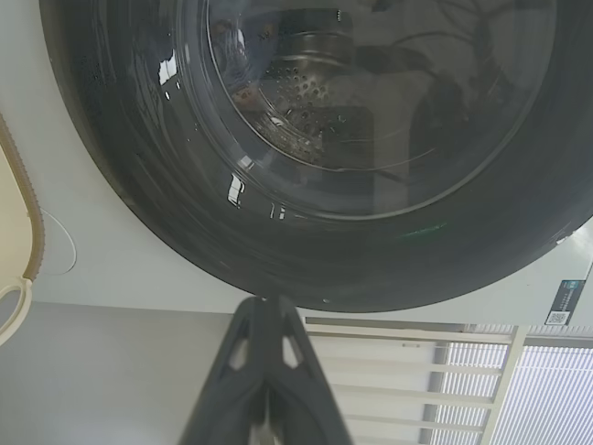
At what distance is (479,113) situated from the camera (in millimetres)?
358

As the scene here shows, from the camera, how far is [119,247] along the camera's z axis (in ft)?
1.582

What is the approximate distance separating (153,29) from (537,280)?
41.5 cm

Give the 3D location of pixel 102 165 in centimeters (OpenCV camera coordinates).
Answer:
(-16.8, -4.9, 37.7)

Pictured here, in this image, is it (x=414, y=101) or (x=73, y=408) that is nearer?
(x=414, y=101)

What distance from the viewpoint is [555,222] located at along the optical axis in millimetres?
358

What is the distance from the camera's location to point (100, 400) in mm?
746

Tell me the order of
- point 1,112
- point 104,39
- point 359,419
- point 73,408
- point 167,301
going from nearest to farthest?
point 104,39
point 1,112
point 167,301
point 73,408
point 359,419

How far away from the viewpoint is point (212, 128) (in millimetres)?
400

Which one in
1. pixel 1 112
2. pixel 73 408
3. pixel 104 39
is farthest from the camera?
pixel 73 408

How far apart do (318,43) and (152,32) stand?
0.134 metres

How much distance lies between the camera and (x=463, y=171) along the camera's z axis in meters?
0.378

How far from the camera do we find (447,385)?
5.673 feet

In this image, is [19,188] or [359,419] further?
[359,419]

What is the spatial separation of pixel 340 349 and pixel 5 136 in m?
1.505

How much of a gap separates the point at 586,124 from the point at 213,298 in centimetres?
39.0

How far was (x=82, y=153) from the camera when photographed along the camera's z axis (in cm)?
41.9

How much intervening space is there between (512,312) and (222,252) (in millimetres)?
306

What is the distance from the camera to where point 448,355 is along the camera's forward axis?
1645 millimetres

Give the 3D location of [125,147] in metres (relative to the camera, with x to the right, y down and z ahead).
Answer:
(-0.143, -0.062, 0.366)

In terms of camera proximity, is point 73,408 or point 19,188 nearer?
point 19,188

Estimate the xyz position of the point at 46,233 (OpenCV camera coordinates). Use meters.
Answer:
(-0.282, 0.013, 0.484)

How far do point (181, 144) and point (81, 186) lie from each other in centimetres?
13.6
